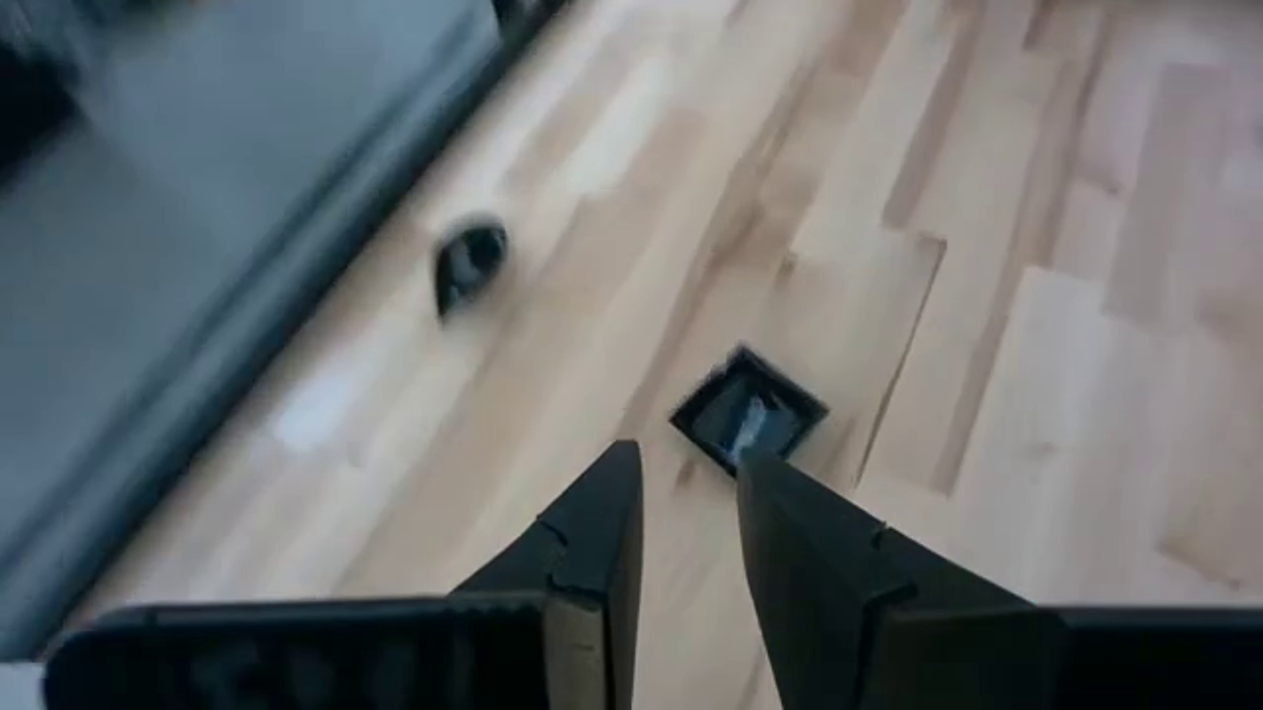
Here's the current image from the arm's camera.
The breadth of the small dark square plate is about 62 mm.
